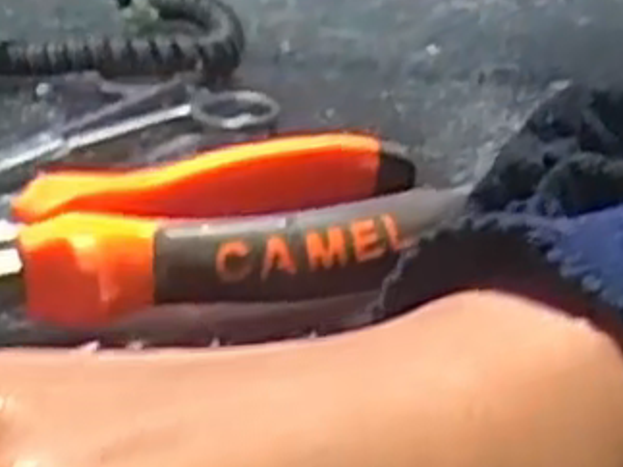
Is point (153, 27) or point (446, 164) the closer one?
point (446, 164)

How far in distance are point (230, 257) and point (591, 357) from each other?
12.6cm

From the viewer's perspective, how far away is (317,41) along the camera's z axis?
1.647 feet

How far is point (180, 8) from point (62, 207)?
206mm

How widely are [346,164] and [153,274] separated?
77 millimetres

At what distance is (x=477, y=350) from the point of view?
18.9 centimetres

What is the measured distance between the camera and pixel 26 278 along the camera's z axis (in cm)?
28.6

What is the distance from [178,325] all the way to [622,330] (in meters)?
0.14

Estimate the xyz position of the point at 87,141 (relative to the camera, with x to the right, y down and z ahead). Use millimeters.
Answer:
(-64, -26, 382)

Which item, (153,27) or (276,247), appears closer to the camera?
(276,247)

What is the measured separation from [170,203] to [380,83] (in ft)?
0.50

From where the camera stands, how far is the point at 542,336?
0.19m

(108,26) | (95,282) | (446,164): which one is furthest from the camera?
(108,26)

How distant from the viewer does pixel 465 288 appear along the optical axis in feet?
0.66

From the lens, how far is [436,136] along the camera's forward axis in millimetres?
420

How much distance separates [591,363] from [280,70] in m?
0.29

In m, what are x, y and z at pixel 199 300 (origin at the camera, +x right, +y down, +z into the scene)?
(-0.025, 0.015, 0.301)

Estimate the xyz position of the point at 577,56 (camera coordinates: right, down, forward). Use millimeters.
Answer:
(97, -65, 509)

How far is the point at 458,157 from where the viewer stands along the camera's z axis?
0.40m

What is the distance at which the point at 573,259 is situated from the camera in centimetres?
19.5

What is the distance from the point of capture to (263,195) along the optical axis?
1.100 feet

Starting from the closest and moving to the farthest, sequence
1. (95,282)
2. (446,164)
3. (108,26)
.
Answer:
(95,282) < (446,164) < (108,26)

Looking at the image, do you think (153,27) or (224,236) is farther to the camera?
(153,27)
